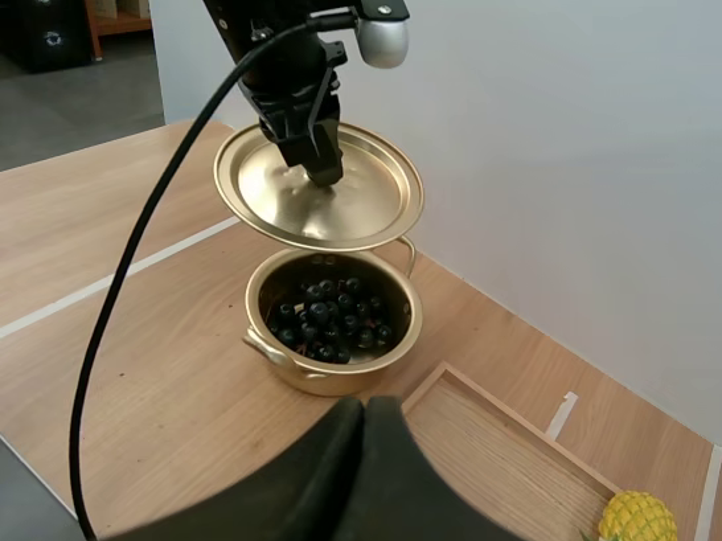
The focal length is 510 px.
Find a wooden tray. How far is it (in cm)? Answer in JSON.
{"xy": [521, 478], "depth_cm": 47.0}
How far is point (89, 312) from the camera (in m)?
0.487
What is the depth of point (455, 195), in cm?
60.8
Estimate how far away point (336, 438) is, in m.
0.090
